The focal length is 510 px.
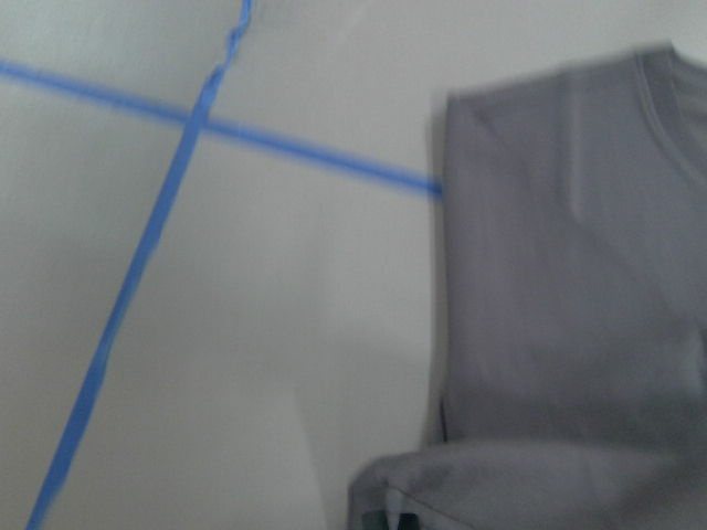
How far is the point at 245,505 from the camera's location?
253mm

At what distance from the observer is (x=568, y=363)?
281 mm

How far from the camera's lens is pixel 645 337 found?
285mm

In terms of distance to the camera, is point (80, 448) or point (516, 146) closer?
point (80, 448)

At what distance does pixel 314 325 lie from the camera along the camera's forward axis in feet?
0.916

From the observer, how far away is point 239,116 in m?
0.309

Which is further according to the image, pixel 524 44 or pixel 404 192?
pixel 524 44

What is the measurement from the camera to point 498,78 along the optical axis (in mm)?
324

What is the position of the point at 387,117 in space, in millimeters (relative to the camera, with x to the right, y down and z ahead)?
(20, -92, 313)

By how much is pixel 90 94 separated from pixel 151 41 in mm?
51

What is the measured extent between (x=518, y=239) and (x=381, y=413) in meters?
0.126

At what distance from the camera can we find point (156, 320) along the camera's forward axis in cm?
27.6

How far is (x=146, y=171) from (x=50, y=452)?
15.7 cm

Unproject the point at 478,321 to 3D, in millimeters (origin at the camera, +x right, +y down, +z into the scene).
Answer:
(69, 30, 284)

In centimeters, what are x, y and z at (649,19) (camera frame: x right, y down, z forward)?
(19.7, -16.6, 34.1)

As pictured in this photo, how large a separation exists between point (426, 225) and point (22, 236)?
227 millimetres

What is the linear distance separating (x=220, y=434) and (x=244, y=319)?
0.060 metres

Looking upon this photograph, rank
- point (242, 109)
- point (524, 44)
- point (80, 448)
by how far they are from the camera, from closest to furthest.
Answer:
point (80, 448) → point (242, 109) → point (524, 44)

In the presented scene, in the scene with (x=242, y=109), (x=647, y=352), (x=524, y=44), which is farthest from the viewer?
(x=524, y=44)

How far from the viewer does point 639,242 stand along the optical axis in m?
0.299

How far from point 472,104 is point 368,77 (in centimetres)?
6.6

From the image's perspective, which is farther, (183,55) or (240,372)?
(183,55)

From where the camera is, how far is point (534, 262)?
0.963 ft
